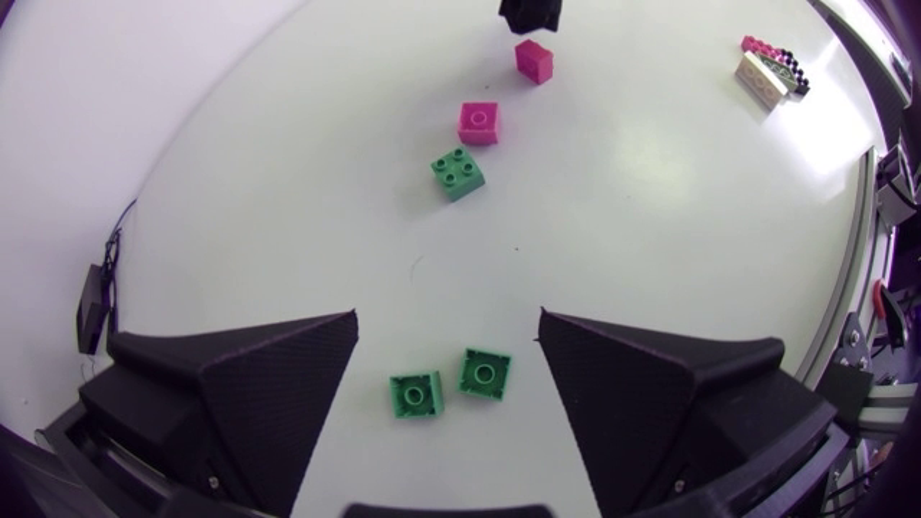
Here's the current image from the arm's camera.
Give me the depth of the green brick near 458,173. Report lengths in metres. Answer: I'd say 0.249 m.
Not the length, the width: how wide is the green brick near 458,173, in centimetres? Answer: 3.1 cm
